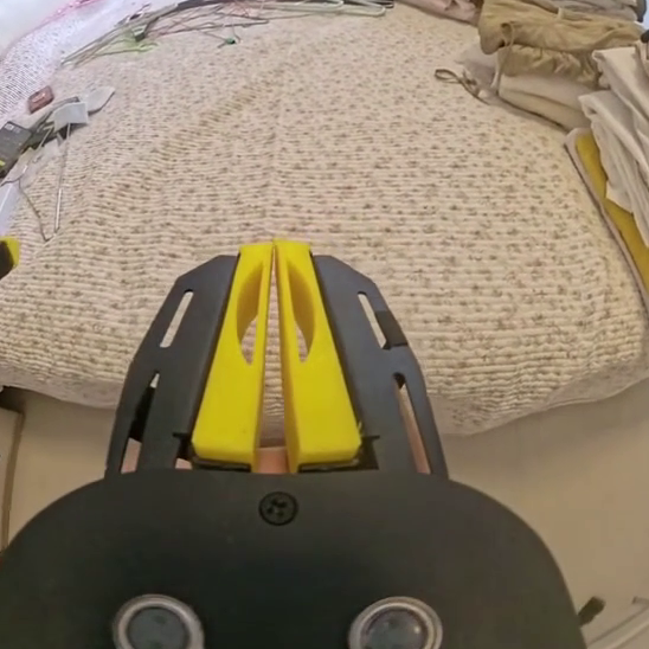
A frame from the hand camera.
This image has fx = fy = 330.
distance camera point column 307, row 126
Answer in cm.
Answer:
Close to 48.2 centimeters.
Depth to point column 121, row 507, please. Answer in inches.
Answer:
It's 1.8 inches away.
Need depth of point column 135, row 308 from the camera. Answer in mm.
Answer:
Estimated at 364 millimeters.
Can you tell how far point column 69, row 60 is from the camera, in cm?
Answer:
Around 68.4 centimeters.
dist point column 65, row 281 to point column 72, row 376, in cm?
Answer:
About 13.4 centimeters, straight-line.
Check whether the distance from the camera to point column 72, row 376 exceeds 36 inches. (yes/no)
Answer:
No
